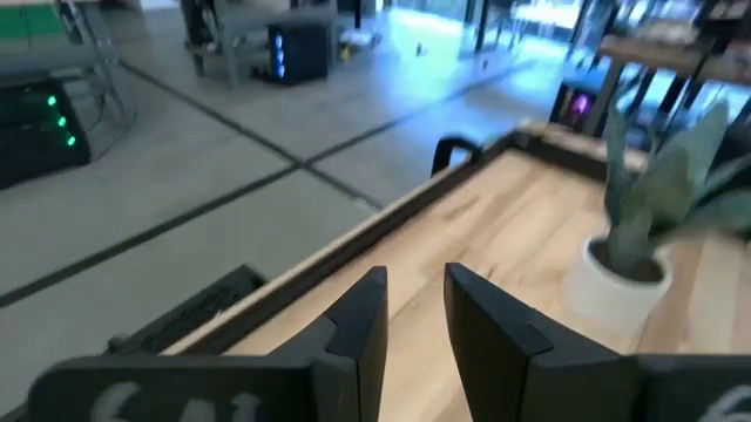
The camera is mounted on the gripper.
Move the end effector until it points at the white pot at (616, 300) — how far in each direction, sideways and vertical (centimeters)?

right by 24.4 and down by 16.9

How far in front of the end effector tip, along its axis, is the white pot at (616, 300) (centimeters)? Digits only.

25.4

